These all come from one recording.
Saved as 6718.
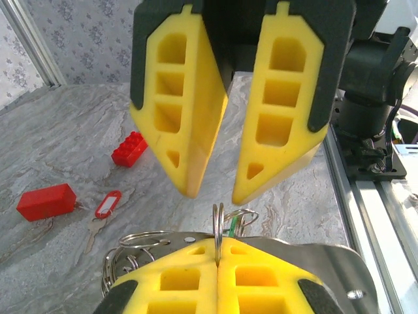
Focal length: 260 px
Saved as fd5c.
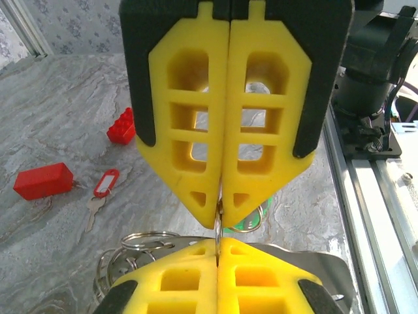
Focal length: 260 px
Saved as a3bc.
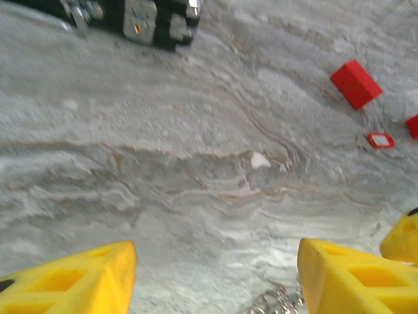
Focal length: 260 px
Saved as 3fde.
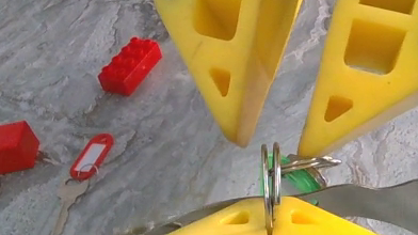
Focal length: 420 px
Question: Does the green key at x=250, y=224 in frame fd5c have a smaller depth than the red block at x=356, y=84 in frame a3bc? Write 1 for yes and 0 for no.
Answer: 1

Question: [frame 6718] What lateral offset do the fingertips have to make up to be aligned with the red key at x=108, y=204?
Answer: Left 14.6 centimeters

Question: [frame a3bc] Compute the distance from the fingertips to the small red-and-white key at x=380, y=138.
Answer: 33.5 centimeters

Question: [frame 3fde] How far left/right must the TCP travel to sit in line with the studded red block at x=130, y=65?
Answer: Left 13.2 centimeters

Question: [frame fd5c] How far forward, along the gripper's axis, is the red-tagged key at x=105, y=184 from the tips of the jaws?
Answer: 22.7 centimeters

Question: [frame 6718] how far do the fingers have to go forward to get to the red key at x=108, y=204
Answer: 21.6 centimeters

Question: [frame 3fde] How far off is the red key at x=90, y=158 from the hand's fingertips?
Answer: 29.4 centimeters

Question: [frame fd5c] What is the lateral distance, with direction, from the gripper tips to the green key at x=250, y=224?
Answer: Right 4.0 centimeters

